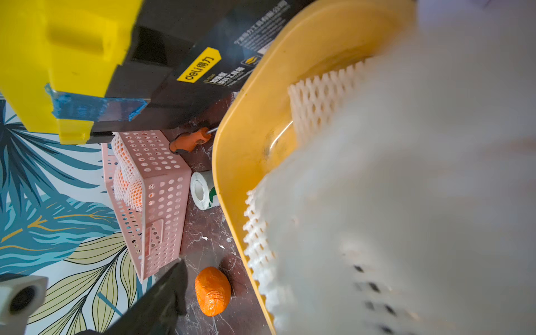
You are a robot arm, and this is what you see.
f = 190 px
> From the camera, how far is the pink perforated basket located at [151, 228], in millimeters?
about 325 mm
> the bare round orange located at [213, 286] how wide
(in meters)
about 0.053 m
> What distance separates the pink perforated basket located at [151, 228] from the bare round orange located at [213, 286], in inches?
about 5.6 in
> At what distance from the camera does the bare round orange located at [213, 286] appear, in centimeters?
about 28.3 cm
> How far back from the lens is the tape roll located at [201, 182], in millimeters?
about 268 mm
